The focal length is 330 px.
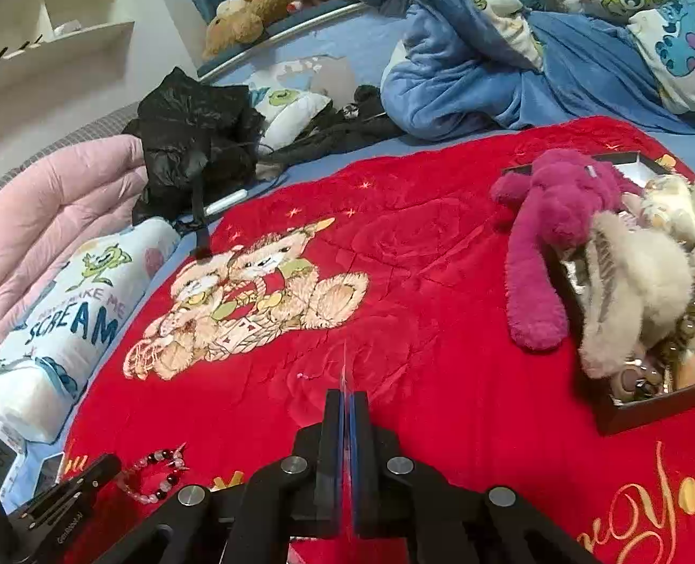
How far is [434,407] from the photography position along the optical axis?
0.196 m

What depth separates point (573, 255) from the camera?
0.191 meters

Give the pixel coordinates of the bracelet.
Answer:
[155,474]

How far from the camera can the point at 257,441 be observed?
219 mm

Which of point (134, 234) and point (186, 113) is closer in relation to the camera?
point (134, 234)

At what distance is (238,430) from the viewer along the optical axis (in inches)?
9.19

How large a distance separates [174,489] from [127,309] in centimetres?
46.1

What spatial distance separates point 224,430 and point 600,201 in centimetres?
35.2

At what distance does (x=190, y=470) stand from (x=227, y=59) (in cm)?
141.8

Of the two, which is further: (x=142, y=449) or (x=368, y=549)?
(x=142, y=449)

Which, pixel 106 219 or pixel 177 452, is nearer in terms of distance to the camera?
pixel 177 452

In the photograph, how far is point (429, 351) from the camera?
0.774 feet

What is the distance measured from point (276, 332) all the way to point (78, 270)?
65.0cm

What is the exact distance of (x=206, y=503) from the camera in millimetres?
58

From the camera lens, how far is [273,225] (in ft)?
1.841

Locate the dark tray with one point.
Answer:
[670, 410]

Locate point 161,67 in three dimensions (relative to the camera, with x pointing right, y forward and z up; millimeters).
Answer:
(-858, 1129, 1042)

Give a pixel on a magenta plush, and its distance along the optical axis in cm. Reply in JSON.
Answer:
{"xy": [546, 230], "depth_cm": 18.8}

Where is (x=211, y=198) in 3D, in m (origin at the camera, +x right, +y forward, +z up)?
(-0.389, 0.873, 0.247)

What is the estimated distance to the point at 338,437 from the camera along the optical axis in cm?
8.9
